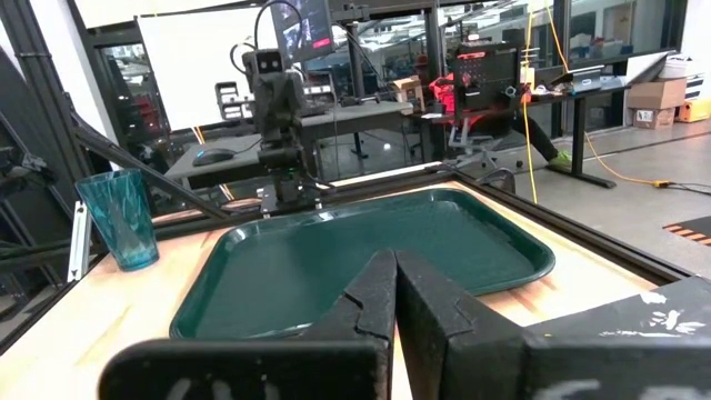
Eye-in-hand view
Query: Judging from the image, how far is the spot at pixel column 692, row 170 from the spot at pixel column 123, row 127 (cm)? Leave out the unit.
Result: 489.3
Query: What is the Euclidean distance between the spot at pixel column 549, row 317 and the spot at pixel column 553, row 266 (cm)? Leave out the unit.
Result: 7.3
Query: Distance from camera: which is greater, the spot at pixel column 123, row 127 or the spot at pixel column 553, row 266?
Result: spot at pixel column 123, row 127
